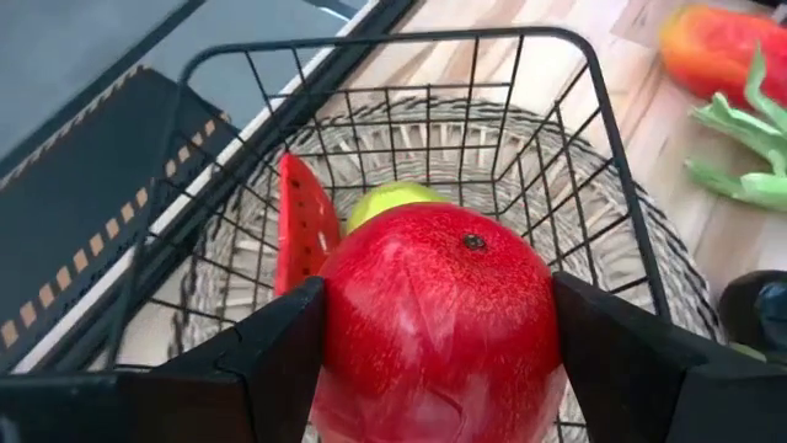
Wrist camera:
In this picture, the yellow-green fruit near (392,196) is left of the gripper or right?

left

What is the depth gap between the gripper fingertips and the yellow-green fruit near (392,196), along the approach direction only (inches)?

5.4 inches

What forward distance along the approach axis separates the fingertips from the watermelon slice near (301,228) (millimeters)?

135 millimeters

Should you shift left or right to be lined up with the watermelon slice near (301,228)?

left

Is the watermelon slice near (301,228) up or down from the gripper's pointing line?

down

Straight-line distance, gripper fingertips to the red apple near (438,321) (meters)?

0.020 meters

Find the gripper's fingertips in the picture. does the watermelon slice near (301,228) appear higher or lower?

higher

